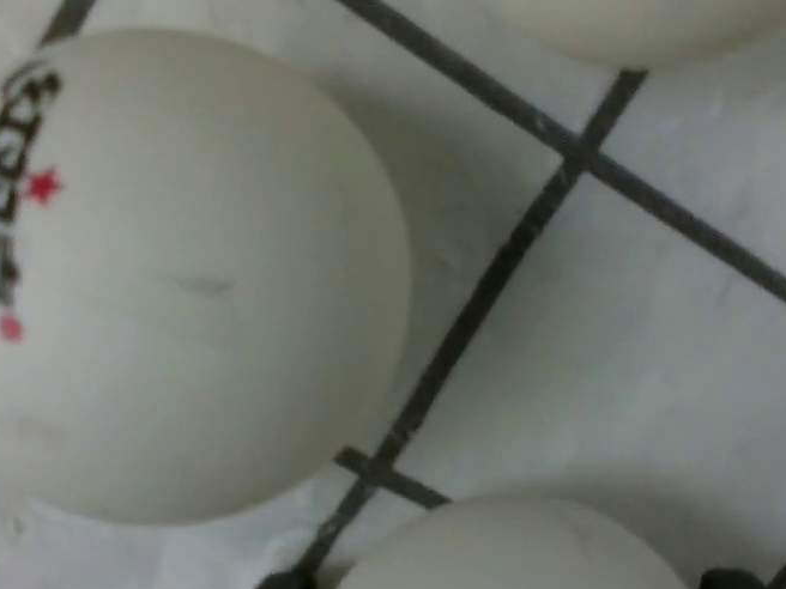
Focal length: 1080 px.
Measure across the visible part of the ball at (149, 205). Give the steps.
Real span: about 3.6 cm
Edge pixels: (149, 30), (149, 522)
Span in pixels = 522 - 30 = 492 px
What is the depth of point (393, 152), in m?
0.108
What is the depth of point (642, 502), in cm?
12.2
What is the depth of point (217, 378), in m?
0.073
